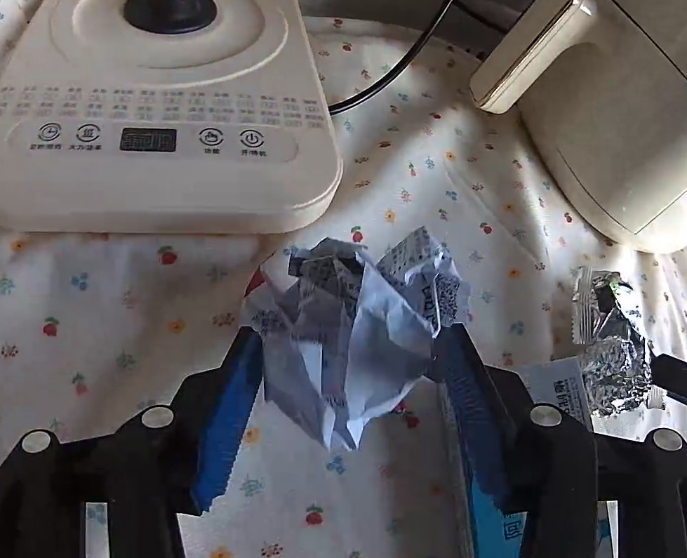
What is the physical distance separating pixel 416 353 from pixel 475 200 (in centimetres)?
16.0

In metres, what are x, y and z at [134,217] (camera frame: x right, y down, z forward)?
(-0.079, -0.021, 0.148)

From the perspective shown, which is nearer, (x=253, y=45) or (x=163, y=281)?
(x=163, y=281)

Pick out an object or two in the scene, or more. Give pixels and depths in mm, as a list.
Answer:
- blue-and-white cardboard medicine box (492, 555): 130 mm
- bench (1, 338): 122 mm

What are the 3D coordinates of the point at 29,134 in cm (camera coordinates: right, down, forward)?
(-13.2, -5.5, 13.7)

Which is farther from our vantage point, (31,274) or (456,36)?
(456,36)

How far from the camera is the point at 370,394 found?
116 millimetres

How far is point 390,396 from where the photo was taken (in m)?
0.12

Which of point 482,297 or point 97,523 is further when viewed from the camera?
point 482,297

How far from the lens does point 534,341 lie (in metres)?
0.21

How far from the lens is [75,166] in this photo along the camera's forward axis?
0.459ft

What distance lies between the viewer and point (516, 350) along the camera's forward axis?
20.4cm

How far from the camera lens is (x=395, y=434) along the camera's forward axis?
0.548 ft

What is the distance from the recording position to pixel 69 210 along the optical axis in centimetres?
13.6

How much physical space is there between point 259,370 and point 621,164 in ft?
0.85

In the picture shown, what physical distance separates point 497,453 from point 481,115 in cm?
27.6

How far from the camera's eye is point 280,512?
0.452 ft

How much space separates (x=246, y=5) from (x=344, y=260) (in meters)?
0.20
